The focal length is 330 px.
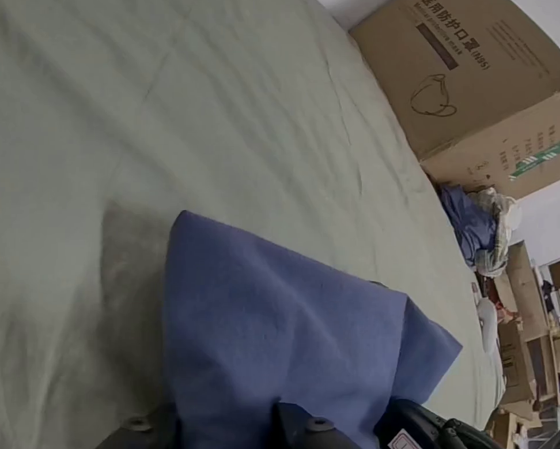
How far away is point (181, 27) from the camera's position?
0.717 feet

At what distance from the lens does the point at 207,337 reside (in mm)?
97

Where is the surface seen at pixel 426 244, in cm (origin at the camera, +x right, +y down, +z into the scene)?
(22.1, 2.5, 46.3)

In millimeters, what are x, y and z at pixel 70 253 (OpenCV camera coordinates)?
(-72, 8, 97)

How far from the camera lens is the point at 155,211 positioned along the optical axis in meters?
0.13

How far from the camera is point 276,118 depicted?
0.840ft

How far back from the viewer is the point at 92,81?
0.445 feet

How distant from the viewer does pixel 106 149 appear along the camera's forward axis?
127mm

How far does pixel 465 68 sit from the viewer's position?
719 millimetres

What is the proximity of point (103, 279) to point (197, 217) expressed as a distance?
0.04 m

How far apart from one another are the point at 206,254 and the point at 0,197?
0.253ft

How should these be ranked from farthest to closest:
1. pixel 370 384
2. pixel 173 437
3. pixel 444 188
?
pixel 444 188
pixel 370 384
pixel 173 437

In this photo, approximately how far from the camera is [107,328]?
9.7cm

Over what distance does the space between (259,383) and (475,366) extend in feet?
1.91

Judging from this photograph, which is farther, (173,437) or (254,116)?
(254,116)

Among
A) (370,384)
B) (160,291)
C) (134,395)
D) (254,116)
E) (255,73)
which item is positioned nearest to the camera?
(134,395)

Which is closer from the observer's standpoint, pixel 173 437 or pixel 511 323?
pixel 173 437

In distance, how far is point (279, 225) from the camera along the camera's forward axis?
0.20 metres

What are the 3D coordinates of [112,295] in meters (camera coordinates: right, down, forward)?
(-0.059, 0.024, 0.103)

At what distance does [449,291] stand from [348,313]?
1.423ft

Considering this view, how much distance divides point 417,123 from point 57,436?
2.956 ft

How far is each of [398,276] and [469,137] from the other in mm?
564
